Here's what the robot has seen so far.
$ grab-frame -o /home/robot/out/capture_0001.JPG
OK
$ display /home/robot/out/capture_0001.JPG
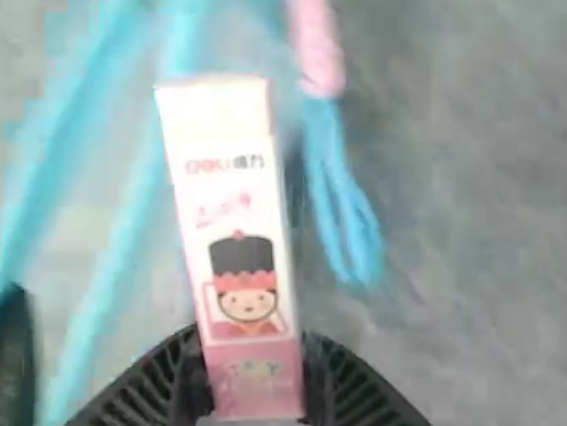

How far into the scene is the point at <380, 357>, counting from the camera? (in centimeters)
25.5 cm.
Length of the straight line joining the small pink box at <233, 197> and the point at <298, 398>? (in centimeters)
4.3 cm.
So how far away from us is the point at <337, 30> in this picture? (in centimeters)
27.2 cm.
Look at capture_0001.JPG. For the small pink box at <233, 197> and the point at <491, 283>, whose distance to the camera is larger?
The point at <491, 283>.
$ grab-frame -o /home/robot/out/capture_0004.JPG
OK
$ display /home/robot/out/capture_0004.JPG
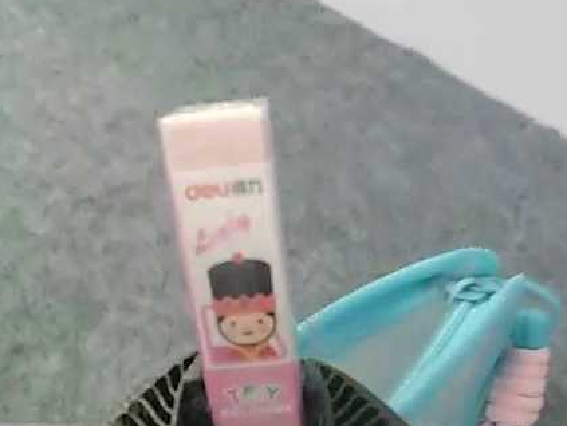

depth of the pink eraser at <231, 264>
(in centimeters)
10.9 cm.
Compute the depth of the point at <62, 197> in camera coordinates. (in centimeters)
33.3 cm.
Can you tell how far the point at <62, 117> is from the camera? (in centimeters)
37.3 cm.
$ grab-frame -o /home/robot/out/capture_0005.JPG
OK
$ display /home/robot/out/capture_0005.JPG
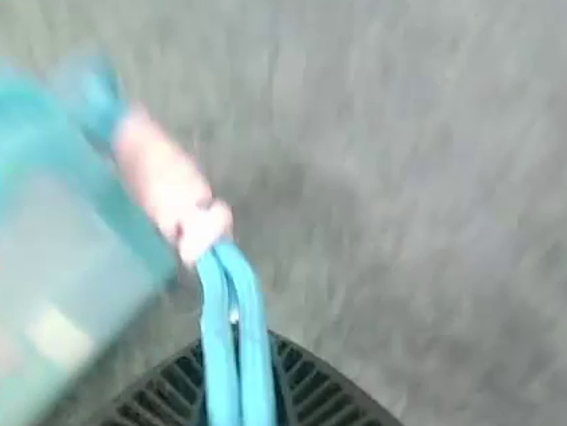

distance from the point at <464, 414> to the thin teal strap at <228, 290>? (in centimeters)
13.3 cm.
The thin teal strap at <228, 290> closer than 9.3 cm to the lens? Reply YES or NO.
NO.
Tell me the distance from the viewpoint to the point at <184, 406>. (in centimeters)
11.0 cm.
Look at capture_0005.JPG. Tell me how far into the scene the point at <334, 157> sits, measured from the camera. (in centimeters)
24.6 cm.
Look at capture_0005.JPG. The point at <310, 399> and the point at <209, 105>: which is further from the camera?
The point at <209, 105>.
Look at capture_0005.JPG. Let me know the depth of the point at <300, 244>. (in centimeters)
23.3 cm.
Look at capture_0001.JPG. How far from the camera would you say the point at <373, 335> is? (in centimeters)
25.6 cm.
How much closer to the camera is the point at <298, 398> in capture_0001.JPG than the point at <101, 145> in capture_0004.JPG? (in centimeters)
24.2 cm.
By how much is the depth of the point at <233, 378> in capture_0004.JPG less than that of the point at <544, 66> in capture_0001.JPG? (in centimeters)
14.3 cm.
